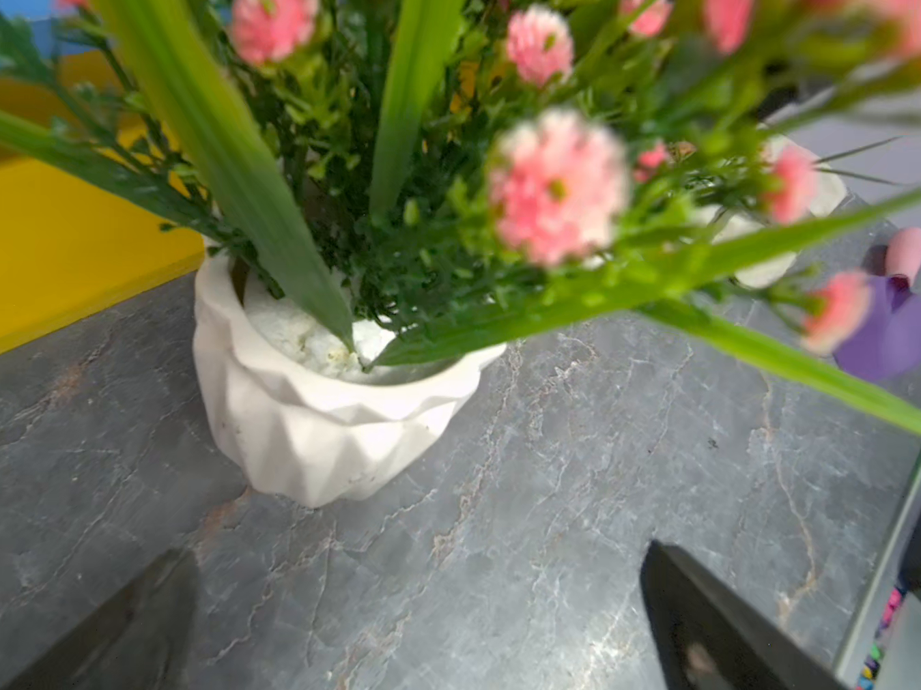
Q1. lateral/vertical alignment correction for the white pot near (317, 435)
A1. left by 22 millimeters, up by 14 millimeters

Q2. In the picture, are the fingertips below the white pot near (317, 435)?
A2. yes

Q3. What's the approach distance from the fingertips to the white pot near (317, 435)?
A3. 24 millimeters

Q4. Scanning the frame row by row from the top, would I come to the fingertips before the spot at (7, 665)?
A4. yes

